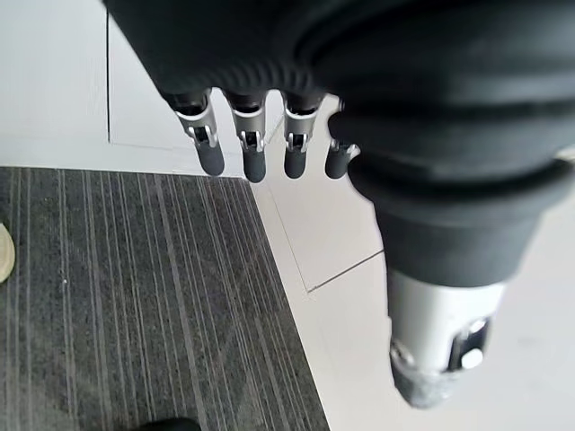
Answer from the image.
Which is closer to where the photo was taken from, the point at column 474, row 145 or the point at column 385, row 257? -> The closer one is the point at column 474, row 145.
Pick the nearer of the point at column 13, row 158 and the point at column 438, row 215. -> Closer: the point at column 438, row 215
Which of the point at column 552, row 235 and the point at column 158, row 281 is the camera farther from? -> The point at column 158, row 281 is deeper.
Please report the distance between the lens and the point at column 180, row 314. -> I'd say 0.598 meters.
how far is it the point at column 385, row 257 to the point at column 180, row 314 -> approx 0.611 meters
